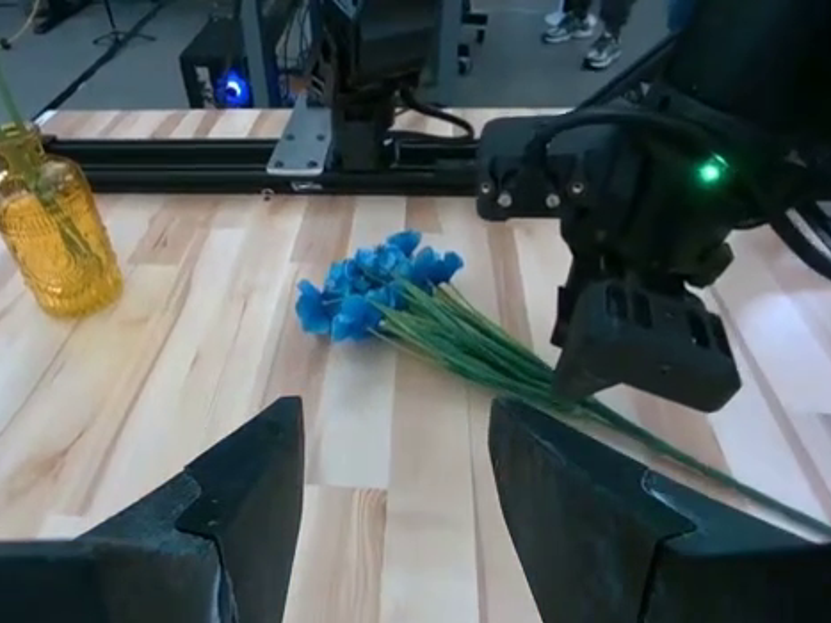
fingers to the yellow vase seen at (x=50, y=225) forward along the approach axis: 0.278 m
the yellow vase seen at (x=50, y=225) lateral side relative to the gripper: left
